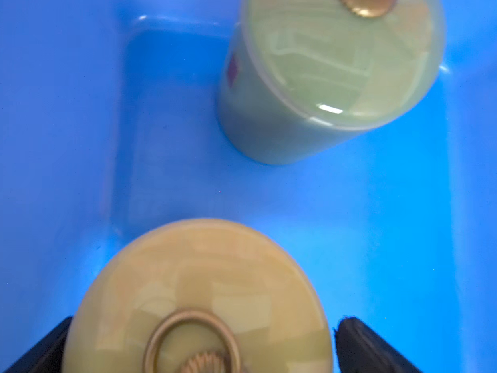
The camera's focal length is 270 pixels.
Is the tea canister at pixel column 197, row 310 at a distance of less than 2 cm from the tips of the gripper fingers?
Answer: No
